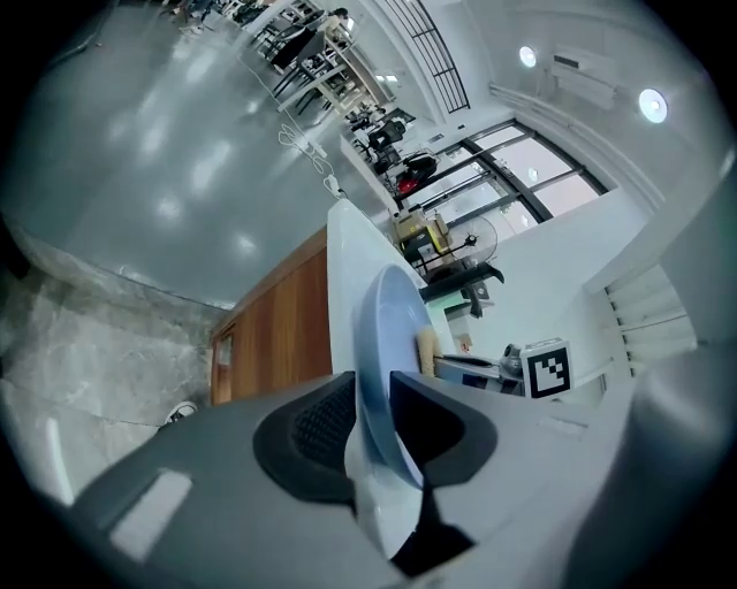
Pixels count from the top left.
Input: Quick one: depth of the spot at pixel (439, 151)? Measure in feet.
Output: 12.3 feet.
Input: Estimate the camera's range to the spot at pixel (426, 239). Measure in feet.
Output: 7.9 feet.
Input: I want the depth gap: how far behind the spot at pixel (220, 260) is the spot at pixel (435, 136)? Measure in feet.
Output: 10.5 feet.
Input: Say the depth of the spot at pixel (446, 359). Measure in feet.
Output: 0.8 feet.
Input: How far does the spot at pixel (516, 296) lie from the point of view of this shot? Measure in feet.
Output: 6.9 feet.
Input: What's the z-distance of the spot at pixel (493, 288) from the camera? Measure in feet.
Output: 7.6 feet.
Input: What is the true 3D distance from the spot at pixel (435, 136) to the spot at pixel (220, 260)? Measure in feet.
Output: 18.6 feet.
